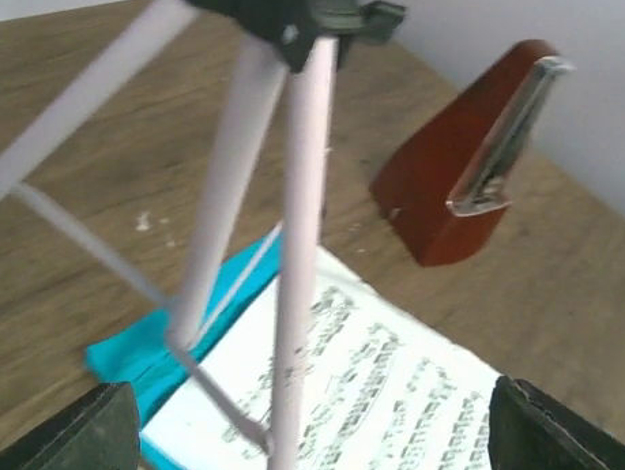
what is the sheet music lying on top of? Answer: a teal folder
I'd like to know which is nearer the camera: the point at x=497, y=304 or the point at x=230, y=305. Answer: point at x=230, y=305
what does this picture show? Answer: a stand with pale metal legs and a black joint stands in front of a teal folder with sheet music and a reddish-brown metronome on a wooden surface.
Which lies at a shorter distance from the camera: the music sheets @ x=388, y=432 or the point at x=552, y=309? Answer: music sheets @ x=388, y=432
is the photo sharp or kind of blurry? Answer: it's a bit soft and blurry, so the notes on the page aren't crisp.
Identify the one closer to the camera: the point at x=195, y=94 or the point at x=15, y=380. Answer: point at x=15, y=380
